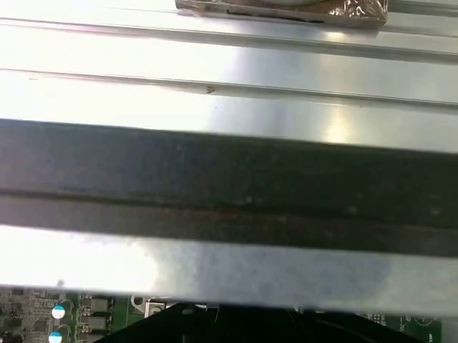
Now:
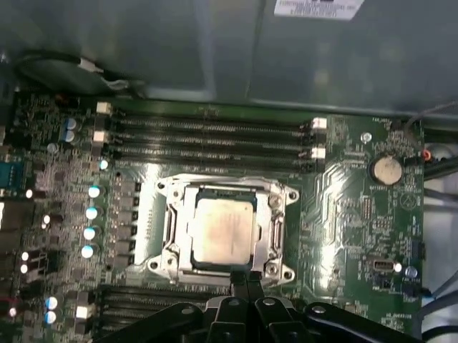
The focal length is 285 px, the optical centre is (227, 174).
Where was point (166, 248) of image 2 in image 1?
out of view
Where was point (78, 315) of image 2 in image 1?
out of view
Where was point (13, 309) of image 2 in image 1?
out of view
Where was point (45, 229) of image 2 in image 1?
out of view
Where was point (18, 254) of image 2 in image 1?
out of view
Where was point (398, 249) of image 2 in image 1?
out of view
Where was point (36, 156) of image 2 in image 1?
out of view
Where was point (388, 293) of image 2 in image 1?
out of view
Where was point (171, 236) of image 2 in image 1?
out of view
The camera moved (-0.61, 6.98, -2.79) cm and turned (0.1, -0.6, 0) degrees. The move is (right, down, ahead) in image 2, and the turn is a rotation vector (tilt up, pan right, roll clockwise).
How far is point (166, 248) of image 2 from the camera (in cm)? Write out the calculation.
Match in image 1: out of view, so can't triangulate
Depth by eye ≈ 19.5 cm
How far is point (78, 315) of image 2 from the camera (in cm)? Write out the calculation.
Match in image 1: out of view, so can't triangulate
Depth by eye ≈ 17.8 cm
